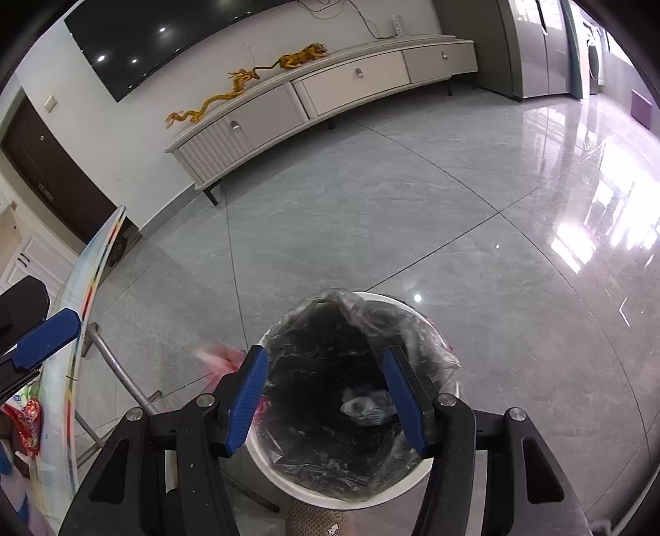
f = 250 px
The depth of the spot at pixel (395,201) is seventy-three centimetres.
The depth of the spot at pixel (512,377) is thirty-eight centimetres.
The depth of the spot at pixel (400,269) is sixty-one centimetres.
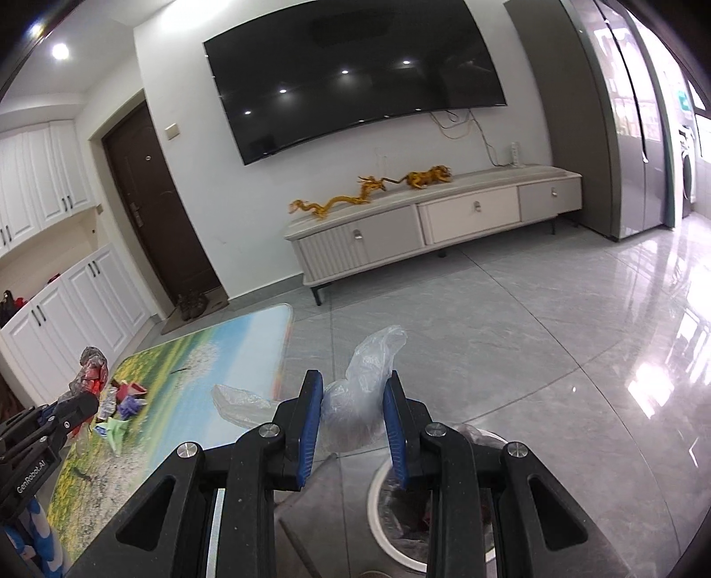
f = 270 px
The depth of the spot at pixel (400,234) is one hundred twenty-seven centimetres.
The depth of the spot at pixel (336,180) is one hundred thirty-seven centimetres.
The depth of the spot at pixel (543,435) is fifty-three centimetres.
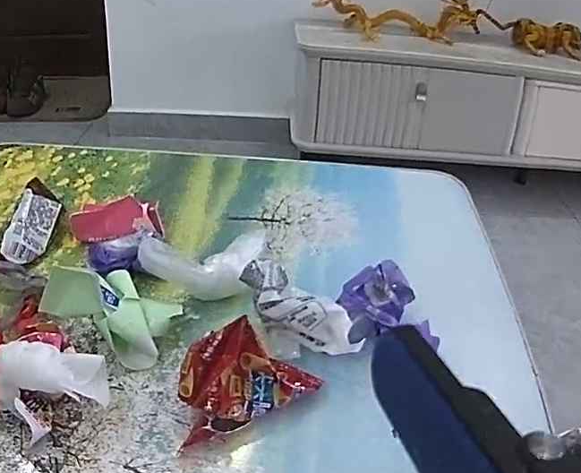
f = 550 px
The depth of the spot at pixel (551,125) is one hundred forty-five centimetres.
The depth of the spot at pixel (366,138) is one hundred forty-five centimetres.
The depth of the spot at pixel (171,338) is thirty-eight centimetres.
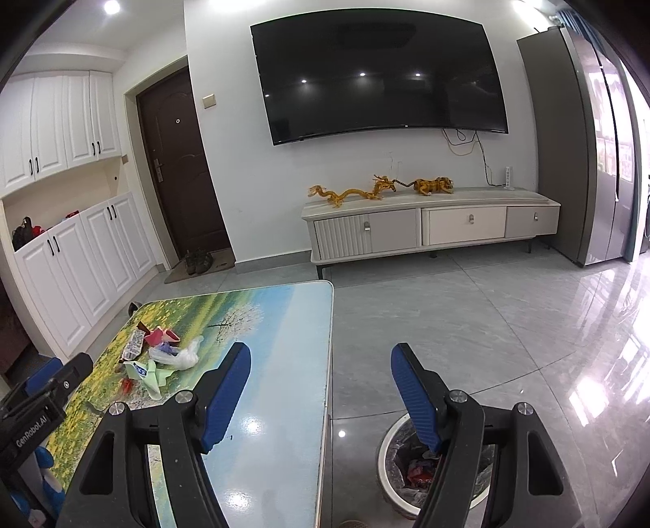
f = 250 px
The depth of the spot at pixel (309,408) is twenty-eight centimetres.
The depth of the spot at pixel (266,113) is one hundred twenty-three centimetres.
The depth of the spot at pixel (361,214) is one hundred twenty-five centimetres.
